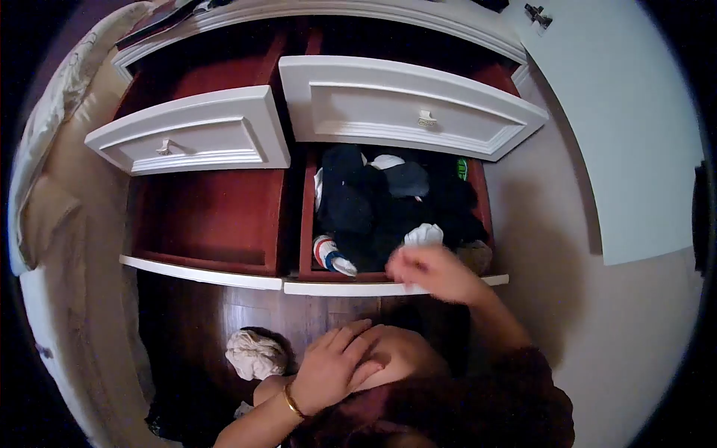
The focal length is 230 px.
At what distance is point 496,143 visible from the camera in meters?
0.393

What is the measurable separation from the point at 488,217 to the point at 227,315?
0.792m

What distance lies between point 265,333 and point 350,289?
396 millimetres

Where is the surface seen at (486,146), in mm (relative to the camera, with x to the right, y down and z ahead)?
(265, -152, 409)

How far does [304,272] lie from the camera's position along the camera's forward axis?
402 millimetres

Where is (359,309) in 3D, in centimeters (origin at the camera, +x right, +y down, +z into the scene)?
(0.1, 26.4, 63.8)

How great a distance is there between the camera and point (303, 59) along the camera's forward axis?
0.232 meters

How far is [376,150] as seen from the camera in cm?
49.1

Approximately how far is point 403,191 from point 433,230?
0.105m

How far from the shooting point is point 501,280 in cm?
40.2

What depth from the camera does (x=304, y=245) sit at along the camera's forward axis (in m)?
0.418

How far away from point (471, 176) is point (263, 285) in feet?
1.722

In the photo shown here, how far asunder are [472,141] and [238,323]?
0.797 meters

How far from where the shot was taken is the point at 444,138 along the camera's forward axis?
0.412 m

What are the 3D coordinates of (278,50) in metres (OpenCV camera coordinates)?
(-0.130, -0.273, 0.280)

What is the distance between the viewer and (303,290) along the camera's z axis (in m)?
0.364

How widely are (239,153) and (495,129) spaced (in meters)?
0.473

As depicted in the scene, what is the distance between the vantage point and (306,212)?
433mm
